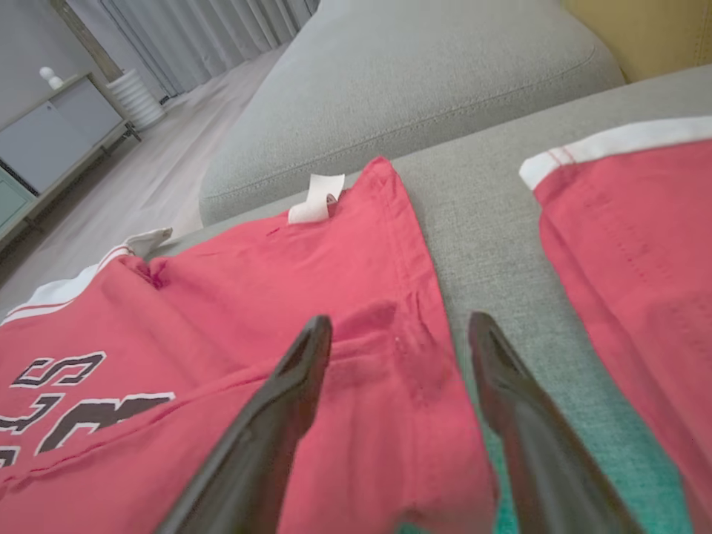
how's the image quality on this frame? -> It looks a bit hazy and washed out, with the gripper fingers blurry up close.
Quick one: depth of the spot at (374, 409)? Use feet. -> 0.4 feet
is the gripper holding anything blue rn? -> No, nothing blue there.
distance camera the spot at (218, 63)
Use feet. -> 11.3 feet
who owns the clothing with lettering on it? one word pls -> Unknown
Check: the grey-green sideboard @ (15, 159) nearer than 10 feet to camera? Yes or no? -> yes
